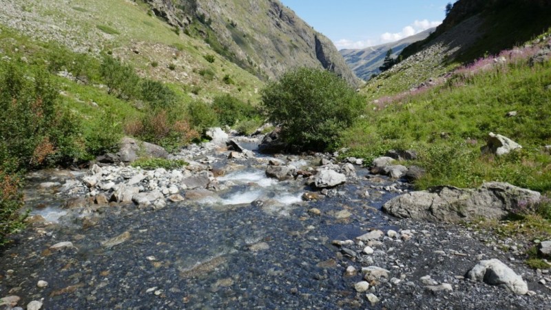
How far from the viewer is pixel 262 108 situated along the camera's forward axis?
3027 centimetres

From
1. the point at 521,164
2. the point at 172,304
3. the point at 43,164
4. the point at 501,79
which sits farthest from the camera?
the point at 501,79

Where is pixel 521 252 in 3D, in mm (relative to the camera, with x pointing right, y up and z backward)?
(6845, -2709, -8086)

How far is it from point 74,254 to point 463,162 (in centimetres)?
1614

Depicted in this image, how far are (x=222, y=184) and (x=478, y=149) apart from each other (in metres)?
14.3

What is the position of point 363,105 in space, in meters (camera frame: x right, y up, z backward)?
(7.85, 4.40, -26.02)

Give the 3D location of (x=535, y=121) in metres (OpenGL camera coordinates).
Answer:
(14.58, 1.87, -16.31)

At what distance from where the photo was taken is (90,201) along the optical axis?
1314cm

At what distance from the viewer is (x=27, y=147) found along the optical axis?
15008 millimetres

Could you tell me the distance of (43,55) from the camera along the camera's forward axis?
3122 cm

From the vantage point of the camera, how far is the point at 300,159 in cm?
2300

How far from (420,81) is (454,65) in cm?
427

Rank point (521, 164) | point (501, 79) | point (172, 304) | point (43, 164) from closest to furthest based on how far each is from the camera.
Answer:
1. point (172, 304)
2. point (521, 164)
3. point (43, 164)
4. point (501, 79)

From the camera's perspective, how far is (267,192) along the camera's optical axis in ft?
49.9

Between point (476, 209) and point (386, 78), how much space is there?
45.0 m

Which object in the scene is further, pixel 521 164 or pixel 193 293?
pixel 521 164

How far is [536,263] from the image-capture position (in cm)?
741

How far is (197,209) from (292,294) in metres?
6.98

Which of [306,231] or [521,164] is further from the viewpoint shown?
[521,164]

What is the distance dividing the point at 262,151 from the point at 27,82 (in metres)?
17.4

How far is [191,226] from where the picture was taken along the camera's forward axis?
11.1m

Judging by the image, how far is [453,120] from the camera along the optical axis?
20.7 m

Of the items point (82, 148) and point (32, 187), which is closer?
point (32, 187)
